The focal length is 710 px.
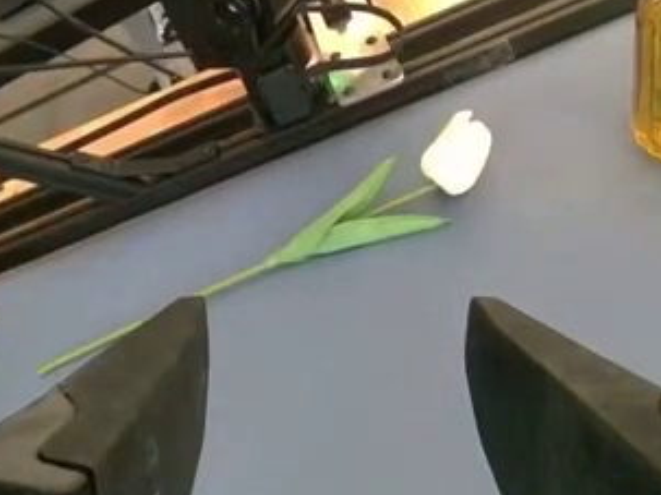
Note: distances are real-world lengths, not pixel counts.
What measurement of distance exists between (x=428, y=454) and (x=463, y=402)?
0.099 feet

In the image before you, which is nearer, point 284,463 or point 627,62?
point 284,463

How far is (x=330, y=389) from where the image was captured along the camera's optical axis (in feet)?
1.23

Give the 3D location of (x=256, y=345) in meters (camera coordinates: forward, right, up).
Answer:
(0.412, -0.044, -0.056)

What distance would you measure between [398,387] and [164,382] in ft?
0.96

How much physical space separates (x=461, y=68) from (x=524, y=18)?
0.06m

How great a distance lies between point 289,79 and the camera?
0.49m

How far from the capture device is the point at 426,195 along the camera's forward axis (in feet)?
1.47

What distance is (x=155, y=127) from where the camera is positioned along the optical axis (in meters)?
0.59

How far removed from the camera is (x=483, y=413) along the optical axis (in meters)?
0.10

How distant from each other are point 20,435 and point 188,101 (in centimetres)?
57.4

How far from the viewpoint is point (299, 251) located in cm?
44.7

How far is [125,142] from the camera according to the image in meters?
0.59

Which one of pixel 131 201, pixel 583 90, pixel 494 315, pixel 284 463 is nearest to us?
pixel 494 315

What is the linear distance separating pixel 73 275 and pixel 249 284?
0.16 m

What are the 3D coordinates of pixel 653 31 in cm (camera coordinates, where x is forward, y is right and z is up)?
(35.9, 15.9, 10.7)

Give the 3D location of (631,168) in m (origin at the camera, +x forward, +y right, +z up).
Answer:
(0.405, 0.166, 0.044)

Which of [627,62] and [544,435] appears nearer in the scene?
[544,435]

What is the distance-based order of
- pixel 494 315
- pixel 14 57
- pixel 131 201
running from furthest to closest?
pixel 14 57 → pixel 131 201 → pixel 494 315

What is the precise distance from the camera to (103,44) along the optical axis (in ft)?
2.65

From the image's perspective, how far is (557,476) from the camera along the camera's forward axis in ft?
0.26

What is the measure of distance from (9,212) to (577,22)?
470mm
